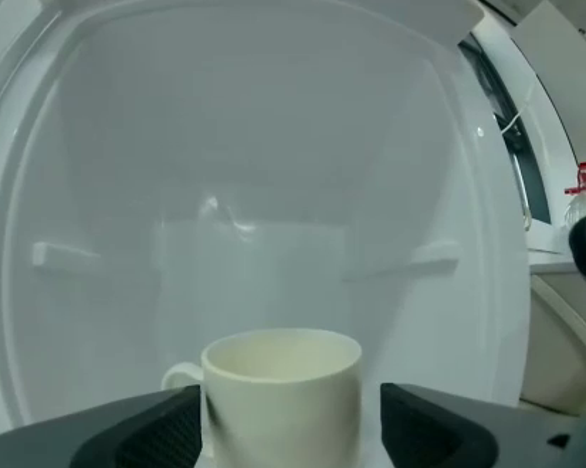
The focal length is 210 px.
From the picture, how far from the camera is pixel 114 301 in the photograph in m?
0.17

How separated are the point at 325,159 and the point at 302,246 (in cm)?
9.3

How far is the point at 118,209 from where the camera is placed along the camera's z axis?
0.19m

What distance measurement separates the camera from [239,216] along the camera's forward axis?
0.746 ft

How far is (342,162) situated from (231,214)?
0.413ft

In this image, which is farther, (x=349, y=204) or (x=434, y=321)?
(x=349, y=204)

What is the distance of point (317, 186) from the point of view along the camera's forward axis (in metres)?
0.23

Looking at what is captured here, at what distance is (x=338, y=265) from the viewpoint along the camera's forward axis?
0.767 ft

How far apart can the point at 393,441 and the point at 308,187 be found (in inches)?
8.69

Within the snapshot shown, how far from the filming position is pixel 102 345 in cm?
16.2

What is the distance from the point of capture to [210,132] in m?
0.20

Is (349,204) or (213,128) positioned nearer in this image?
(213,128)

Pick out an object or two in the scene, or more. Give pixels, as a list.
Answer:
- cream cup [281,423]

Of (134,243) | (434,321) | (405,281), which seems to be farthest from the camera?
(134,243)

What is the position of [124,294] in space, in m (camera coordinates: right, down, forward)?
(-0.174, 0.054, 0.180)

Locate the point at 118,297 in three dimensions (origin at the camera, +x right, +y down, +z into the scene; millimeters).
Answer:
(-180, 57, 177)

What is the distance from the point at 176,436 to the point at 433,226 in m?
0.17

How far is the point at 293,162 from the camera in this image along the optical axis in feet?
0.72
